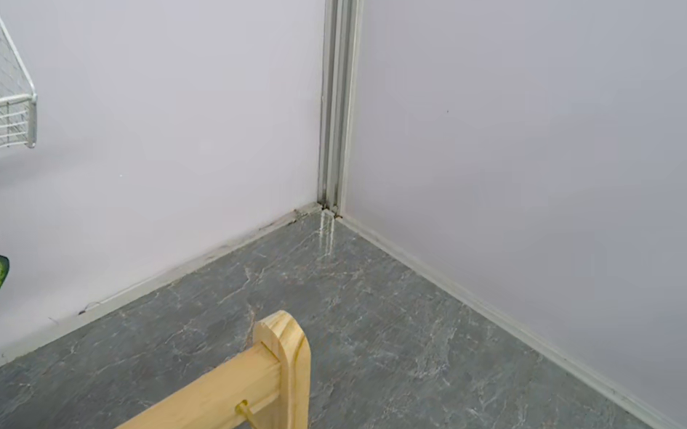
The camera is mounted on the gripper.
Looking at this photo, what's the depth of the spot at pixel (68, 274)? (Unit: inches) ~22.5 inches
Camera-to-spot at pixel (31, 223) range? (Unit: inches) ~20.5 inches
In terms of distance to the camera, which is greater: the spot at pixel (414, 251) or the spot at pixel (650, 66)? the spot at pixel (414, 251)
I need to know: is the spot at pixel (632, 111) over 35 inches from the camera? no
